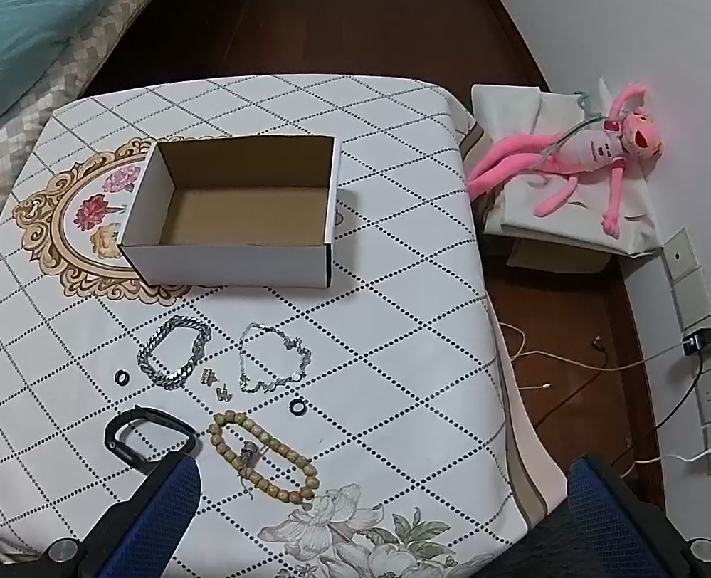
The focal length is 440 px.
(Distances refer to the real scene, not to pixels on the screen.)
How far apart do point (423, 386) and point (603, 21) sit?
3.318 ft

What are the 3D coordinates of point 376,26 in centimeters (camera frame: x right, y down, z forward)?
(5.8, -93.7, 136.3)

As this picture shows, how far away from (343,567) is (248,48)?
1455 millimetres

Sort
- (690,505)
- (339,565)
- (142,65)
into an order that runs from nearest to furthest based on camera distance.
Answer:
1. (339,565)
2. (690,505)
3. (142,65)

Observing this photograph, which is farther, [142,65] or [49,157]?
[142,65]

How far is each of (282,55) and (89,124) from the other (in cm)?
93.1

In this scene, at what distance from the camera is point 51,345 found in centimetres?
35.4

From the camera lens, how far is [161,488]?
0.284ft

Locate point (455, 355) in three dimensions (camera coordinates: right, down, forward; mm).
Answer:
(86, 56, 366)

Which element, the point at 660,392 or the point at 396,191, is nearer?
the point at 396,191

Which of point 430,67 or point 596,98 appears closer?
point 596,98

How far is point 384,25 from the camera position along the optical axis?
4.495ft

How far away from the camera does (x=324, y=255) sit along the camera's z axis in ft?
1.12

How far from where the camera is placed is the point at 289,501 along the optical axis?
30.9 cm

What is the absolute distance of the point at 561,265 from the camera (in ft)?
2.71

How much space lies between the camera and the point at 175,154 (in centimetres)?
39.3

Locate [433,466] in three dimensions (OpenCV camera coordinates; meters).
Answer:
(0.061, 0.140, 0.324)

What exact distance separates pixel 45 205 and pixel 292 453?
416 millimetres

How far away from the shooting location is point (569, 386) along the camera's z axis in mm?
807

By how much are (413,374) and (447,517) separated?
0.12 m

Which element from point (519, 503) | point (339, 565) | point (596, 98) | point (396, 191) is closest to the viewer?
point (339, 565)

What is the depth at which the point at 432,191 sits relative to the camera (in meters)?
0.45

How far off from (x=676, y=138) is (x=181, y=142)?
2.662 ft
